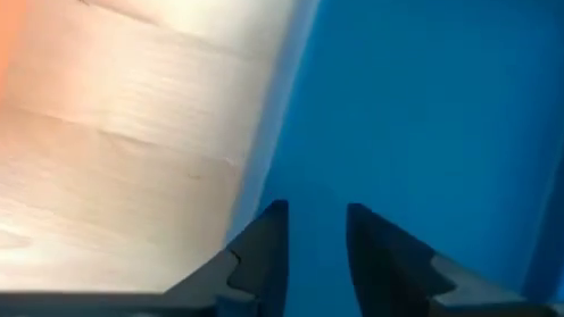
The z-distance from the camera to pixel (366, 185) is 17.9cm.
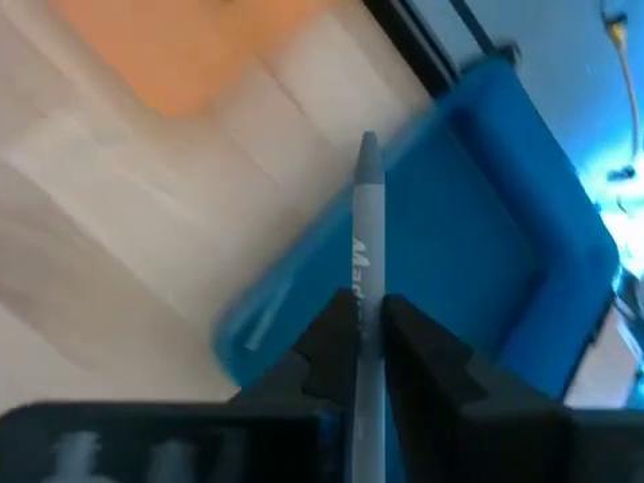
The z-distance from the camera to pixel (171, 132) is 24.1cm.
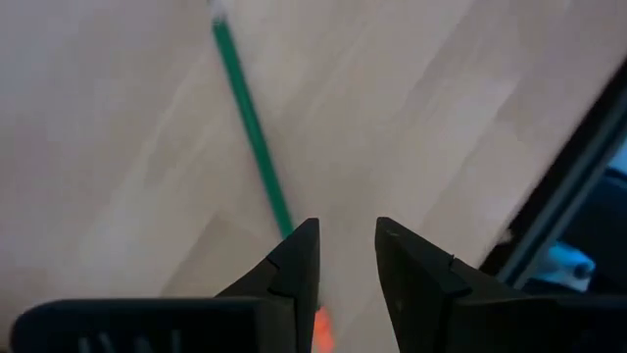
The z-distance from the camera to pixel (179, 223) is 15.8cm.
